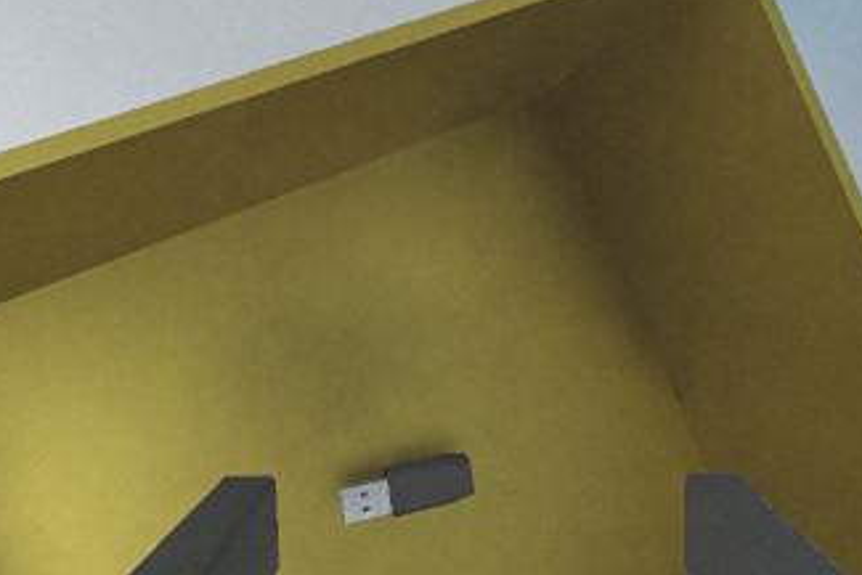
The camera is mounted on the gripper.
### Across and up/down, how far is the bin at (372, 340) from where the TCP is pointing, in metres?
0.028 m to the left, 0.018 m up

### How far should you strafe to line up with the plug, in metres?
0.017 m to the left

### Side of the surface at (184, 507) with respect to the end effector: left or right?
left

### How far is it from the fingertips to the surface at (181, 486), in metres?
0.082 m

